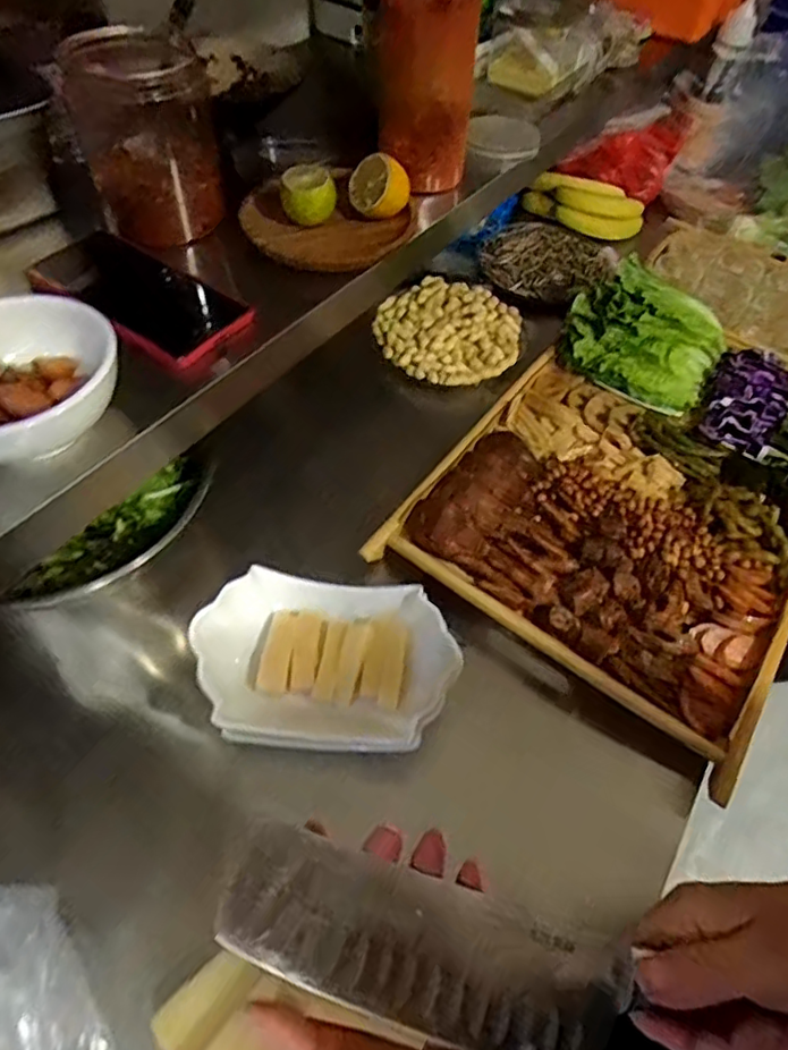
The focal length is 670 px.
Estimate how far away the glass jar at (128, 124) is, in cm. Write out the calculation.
Endpoints: (118, 25), (159, 251)
True size: about 18.4 cm
Size in the image = sqrt((159 - 118)^2 + (251 - 25)^2) = 230 px
Depth = focal length * true size / size in the image = 670 * 18.4 / 230 = 53.6 cm
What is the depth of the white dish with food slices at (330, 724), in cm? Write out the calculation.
Endpoints: (186, 636), (461, 670)
True size: about 20.7 cm
Size in the image = sqrt((461 - 186)^2 + (670 - 636)^2) = 277 px
Depth = focal length * true size / size in the image = 670 * 20.7 / 277 = 50.1 cm
